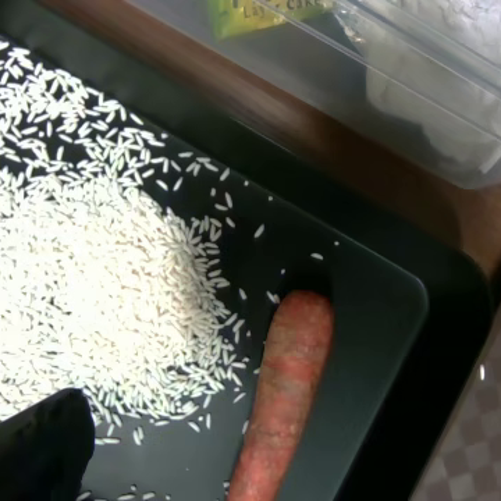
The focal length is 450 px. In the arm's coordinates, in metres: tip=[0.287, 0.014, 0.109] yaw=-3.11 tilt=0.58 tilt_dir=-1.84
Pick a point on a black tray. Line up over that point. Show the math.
Black tray: at (409, 292)
Where the gripper would land: (249, 346)
Offset right in the image ~ 0.079 m
Offset up in the image ~ 0.026 m
Image right, in the arm's axes = (cos(yaw), sin(yaw)) = (cos(-3.11), sin(-3.11)) = (-1.000, -0.032)
Image up, in the arm's axes = (-sin(yaw), cos(yaw)) = (0.032, -1.000)
Move = offset right * image right + offset up * image up = 0.079 * (-1.000, -0.032) + 0.026 * (0.032, -1.000) = (-0.078, -0.029) m
Goal = tip + move = (0.287, 0.014) + (-0.078, -0.029) = (0.209, -0.015) m
Length of the move = sqrt((-0.078)**2 + (-0.029)**2) = 0.083 m
Lined up before the move (within 0.02 m)? 0.083 >= 0.02, so no
